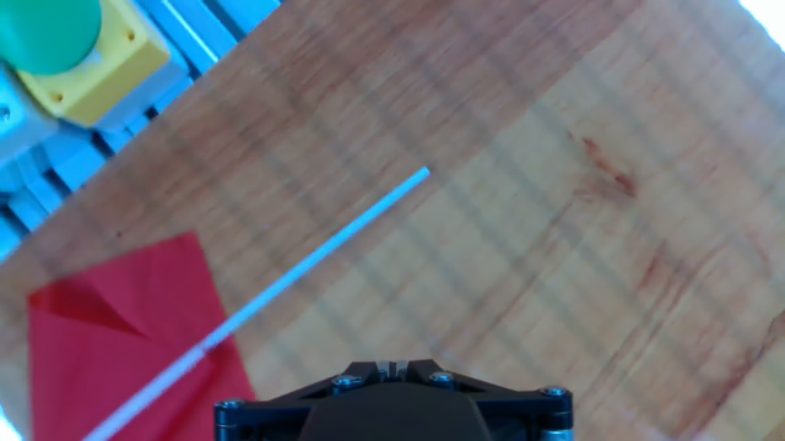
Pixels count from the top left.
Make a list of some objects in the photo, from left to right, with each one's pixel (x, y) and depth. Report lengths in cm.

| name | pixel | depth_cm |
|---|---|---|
| green ball | [37, 37] | 29.9 |
| red paper envelope | [98, 335] | 38.1 |
| yellow plastic block | [128, 49] | 31.3 |

